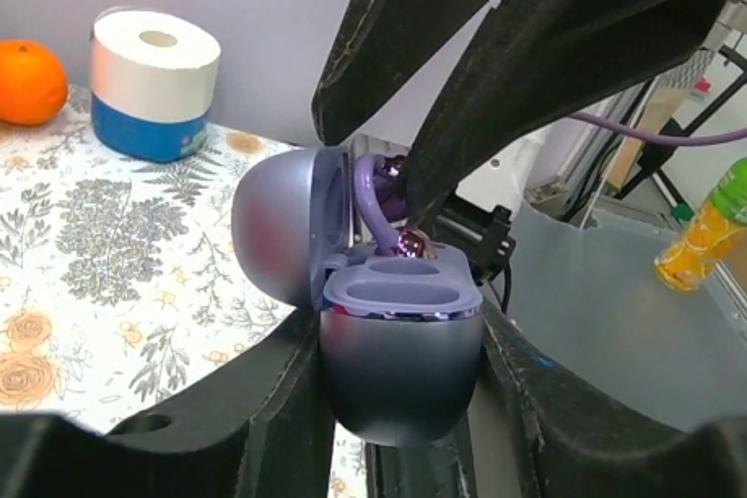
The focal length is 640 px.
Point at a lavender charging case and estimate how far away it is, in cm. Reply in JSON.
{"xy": [401, 323], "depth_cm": 9.6}
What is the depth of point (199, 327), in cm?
49.2
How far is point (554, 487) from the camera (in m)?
0.071
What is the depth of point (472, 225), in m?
0.493
